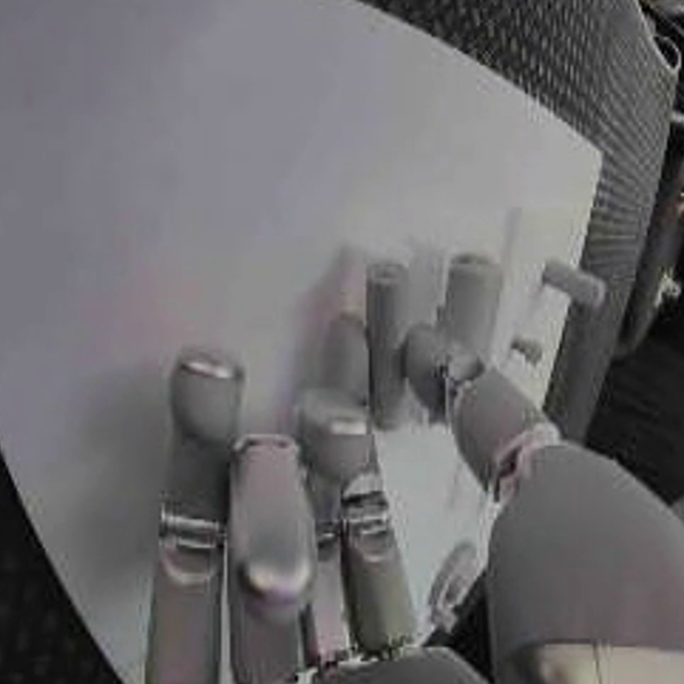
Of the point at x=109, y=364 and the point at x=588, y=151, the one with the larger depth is the point at x=588, y=151.
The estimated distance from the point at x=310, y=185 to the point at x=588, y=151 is 9.9 inches.
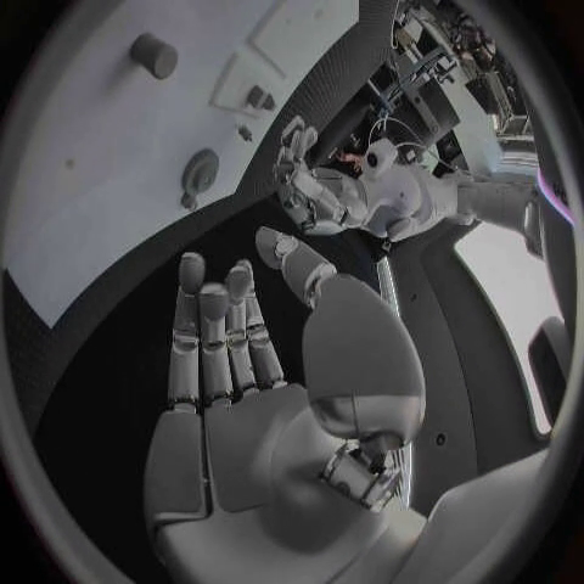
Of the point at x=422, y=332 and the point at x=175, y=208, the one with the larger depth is the point at x=422, y=332.
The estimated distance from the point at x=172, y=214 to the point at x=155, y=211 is 1.6 inches.
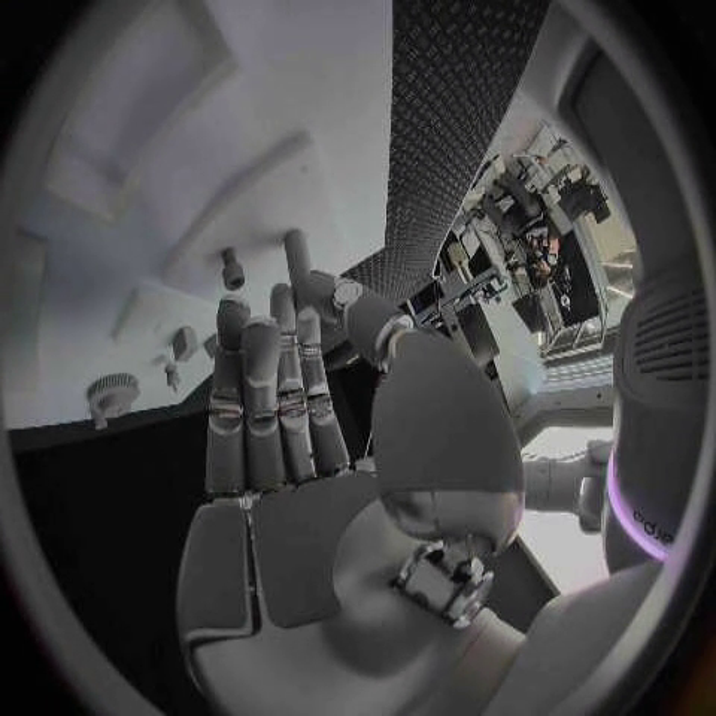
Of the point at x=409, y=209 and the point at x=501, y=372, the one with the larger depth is the point at x=501, y=372.
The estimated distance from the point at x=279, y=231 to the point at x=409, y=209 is 5.6 inches.
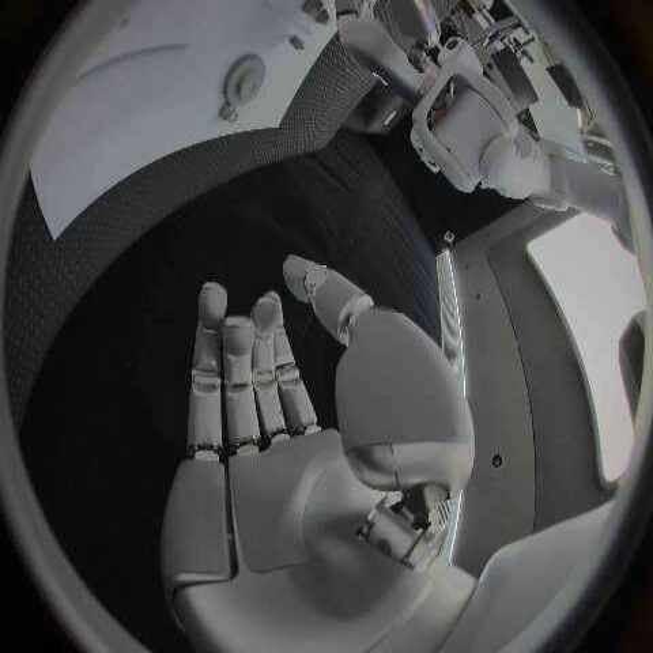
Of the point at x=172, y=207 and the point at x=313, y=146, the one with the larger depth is the point at x=313, y=146.
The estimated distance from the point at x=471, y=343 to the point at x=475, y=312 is 14.2 inches.
